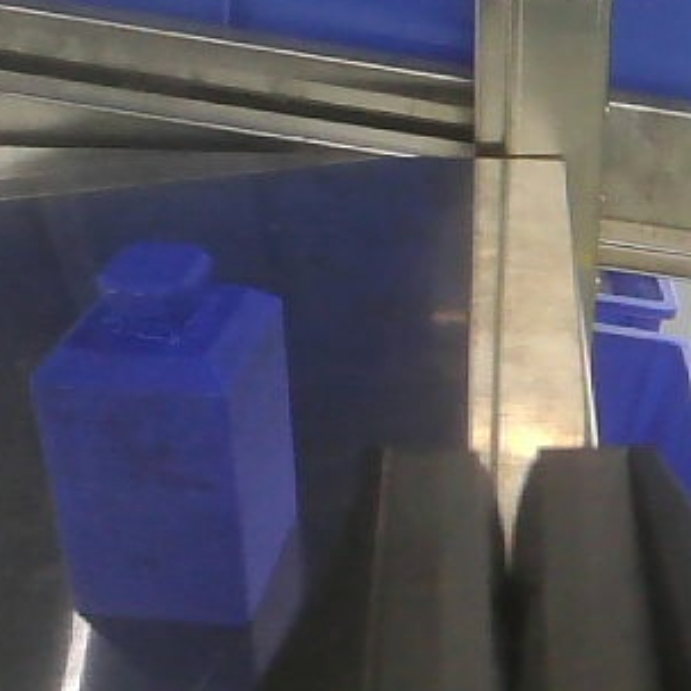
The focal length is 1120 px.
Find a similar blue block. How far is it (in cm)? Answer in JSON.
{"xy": [160, 398], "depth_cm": 25.3}
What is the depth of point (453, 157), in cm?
54.3
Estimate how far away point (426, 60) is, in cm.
59.4
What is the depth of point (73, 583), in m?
0.278
